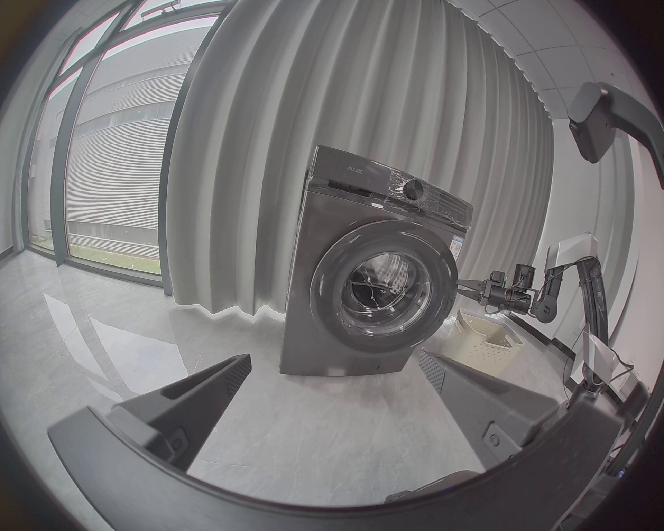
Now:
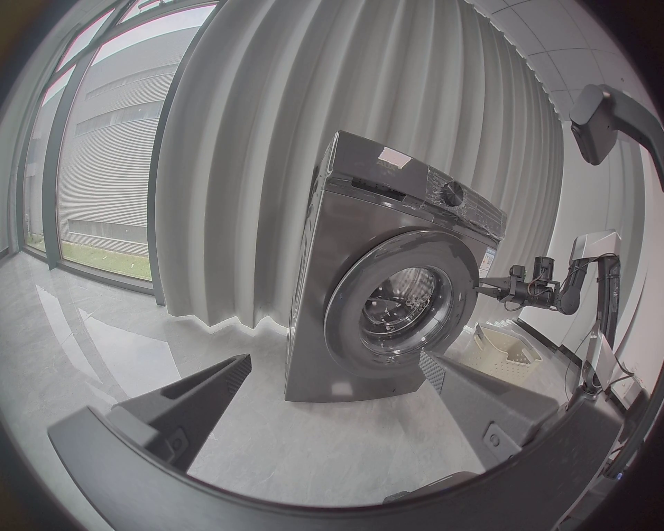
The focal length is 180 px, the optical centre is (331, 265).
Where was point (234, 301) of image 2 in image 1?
[236, 291]
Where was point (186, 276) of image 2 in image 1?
[193, 267]
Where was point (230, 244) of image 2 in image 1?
[233, 238]
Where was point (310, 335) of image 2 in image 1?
[300, 308]
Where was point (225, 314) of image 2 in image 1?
[227, 303]
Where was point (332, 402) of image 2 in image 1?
[322, 376]
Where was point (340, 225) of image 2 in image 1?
[320, 217]
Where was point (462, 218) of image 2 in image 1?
[424, 209]
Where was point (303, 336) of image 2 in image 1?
[294, 308]
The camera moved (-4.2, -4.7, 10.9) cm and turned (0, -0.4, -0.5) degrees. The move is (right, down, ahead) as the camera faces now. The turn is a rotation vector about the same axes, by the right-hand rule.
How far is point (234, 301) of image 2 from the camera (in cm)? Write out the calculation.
Match in image 1: (236, 291)
Lens distortion: too large to triangulate
Depth ≈ 84.0 cm
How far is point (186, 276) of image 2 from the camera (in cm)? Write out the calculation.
Match in image 1: (193, 267)
Lens distortion: too large to triangulate
Depth ≈ 71.5 cm
